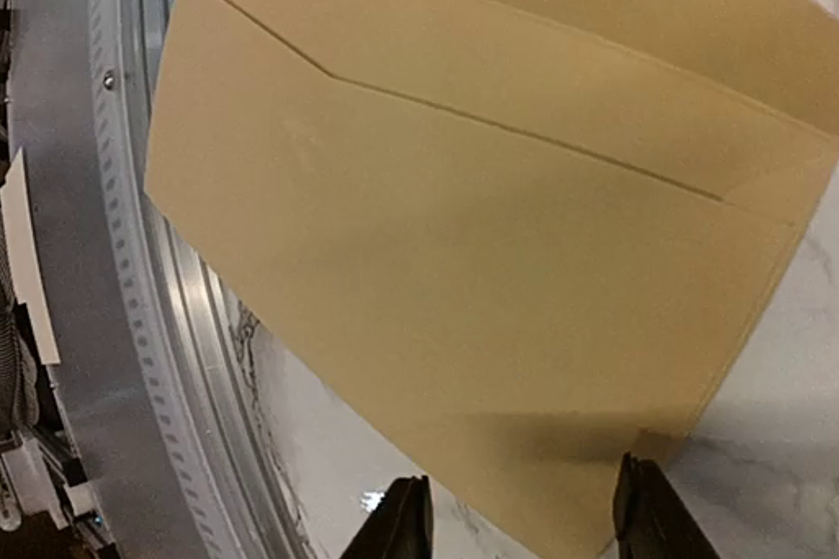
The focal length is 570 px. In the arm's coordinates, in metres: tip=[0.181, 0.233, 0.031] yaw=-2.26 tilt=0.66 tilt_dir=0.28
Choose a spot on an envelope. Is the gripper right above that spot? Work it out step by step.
Envelope: at (496, 131)
Going straight down, the gripper lands at: (563, 454)
Offset right in the picture ≈ -0.015 m
Offset up in the picture ≈ 0.067 m
Picture right, in the arm's axes = (cos(yaw), sin(yaw)) = (cos(-2.26), sin(-2.26)) = (-0.636, -0.772)
Picture up, in the arm's axes = (-sin(yaw), cos(yaw)) = (0.772, -0.636)
Move = offset right × picture right + offset up × picture up = -0.015 × (-0.636, -0.772) + 0.067 × (0.772, -0.636) = (0.061, -0.031) m
New position = tip + move = (0.181, 0.233) + (0.061, -0.031) = (0.242, 0.202) m
Length of the move = √(0.061² + (-0.031)²) = 0.068 m
Lined up (within 0.02 m)? 0.068 ≥ 0.02, so no
